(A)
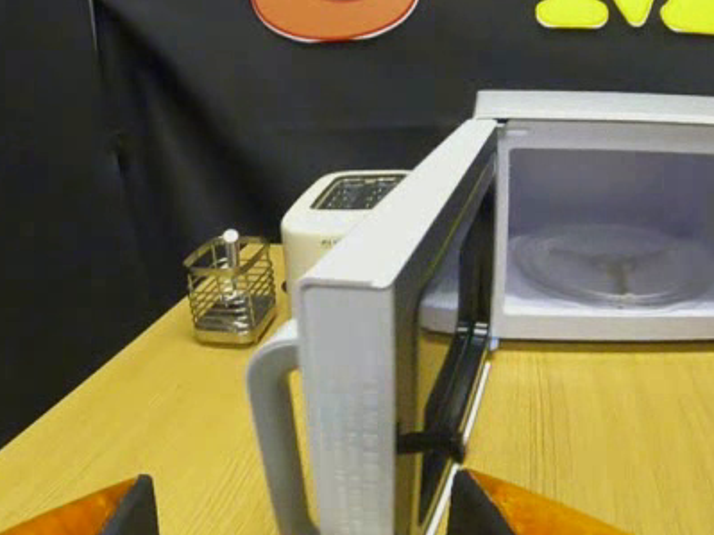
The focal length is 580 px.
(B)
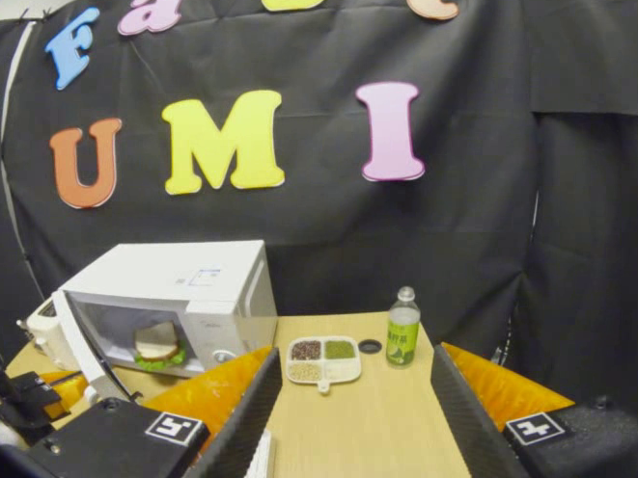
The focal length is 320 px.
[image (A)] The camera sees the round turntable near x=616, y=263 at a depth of 0.58 m.
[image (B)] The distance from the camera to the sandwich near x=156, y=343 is 0.59 m.
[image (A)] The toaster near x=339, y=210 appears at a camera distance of 0.50 m.
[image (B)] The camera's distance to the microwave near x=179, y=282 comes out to 0.52 m.
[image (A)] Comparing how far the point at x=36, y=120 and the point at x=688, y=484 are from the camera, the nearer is the point at x=688, y=484.
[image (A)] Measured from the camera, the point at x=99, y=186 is 0.86 m away.
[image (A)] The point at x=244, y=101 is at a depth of 0.84 m.
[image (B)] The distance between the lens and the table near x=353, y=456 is 0.38 m.
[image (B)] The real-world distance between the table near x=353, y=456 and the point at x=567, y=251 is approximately 0.71 m.
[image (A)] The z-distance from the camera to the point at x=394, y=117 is 0.83 m.
